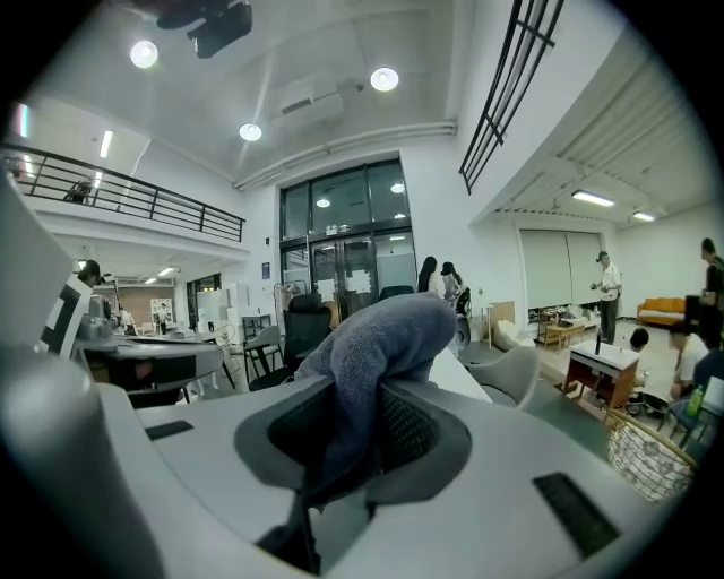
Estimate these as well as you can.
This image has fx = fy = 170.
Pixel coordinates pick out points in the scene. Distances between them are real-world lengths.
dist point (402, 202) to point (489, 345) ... 350.8cm.
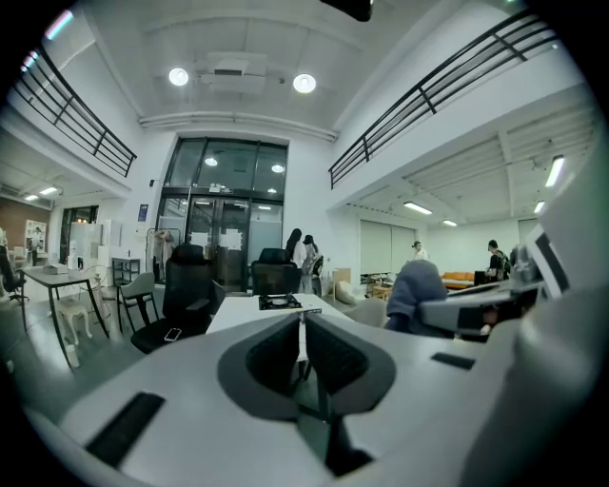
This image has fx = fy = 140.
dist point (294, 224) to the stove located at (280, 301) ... 308.8cm.
